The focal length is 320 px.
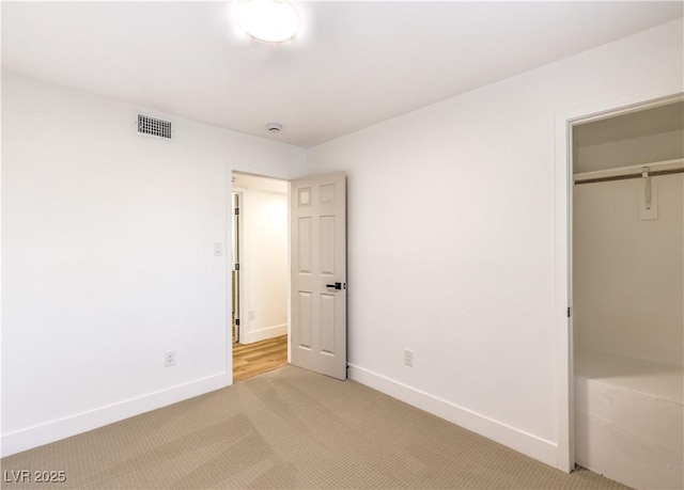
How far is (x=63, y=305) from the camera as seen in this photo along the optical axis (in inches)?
86.5

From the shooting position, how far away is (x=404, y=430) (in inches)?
89.5

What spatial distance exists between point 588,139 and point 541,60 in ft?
3.79

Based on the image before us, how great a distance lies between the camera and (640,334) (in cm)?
243

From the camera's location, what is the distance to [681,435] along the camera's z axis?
1.61m

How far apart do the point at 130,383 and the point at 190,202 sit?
1.50 meters

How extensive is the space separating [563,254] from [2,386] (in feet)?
11.4

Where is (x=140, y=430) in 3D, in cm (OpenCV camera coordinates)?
(-142, 131, 228)

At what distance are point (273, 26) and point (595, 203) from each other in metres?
2.76

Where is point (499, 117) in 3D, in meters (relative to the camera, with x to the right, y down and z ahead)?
(1.06, -0.86, 2.17)

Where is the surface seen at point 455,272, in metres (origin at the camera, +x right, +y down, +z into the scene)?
(0.84, 0.21, 2.39)

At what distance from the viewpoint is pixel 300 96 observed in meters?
2.37

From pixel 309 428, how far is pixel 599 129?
3.12m

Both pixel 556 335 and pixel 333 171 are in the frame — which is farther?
pixel 333 171

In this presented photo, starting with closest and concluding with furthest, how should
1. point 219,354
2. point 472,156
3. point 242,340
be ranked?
point 472,156 → point 219,354 → point 242,340

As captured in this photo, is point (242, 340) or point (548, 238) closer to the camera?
point (548, 238)

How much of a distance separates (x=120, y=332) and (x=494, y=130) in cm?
307

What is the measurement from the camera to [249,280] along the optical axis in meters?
4.45

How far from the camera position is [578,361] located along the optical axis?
7.50 feet

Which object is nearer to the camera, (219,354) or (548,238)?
(548,238)

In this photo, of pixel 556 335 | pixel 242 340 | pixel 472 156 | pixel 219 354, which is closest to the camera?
pixel 556 335

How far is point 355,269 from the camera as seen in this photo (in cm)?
316

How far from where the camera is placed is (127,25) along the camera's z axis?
1.59m
